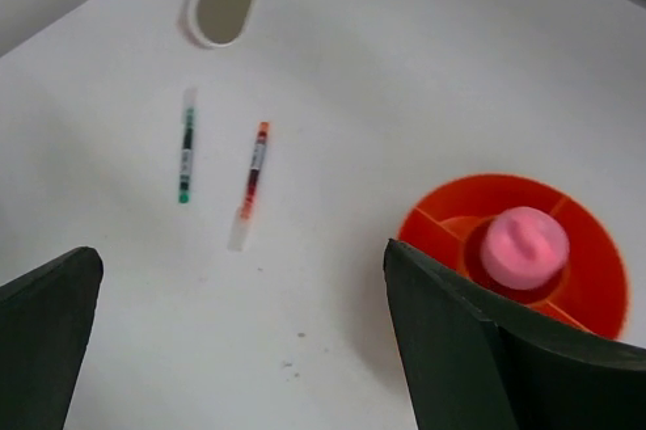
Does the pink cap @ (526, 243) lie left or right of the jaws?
Easy: right.
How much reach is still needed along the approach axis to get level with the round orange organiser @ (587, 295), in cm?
About 8.6cm, forward only.
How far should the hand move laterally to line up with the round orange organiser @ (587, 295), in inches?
It's 9.0in right.
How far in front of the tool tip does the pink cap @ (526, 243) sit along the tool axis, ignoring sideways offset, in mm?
78mm or so.
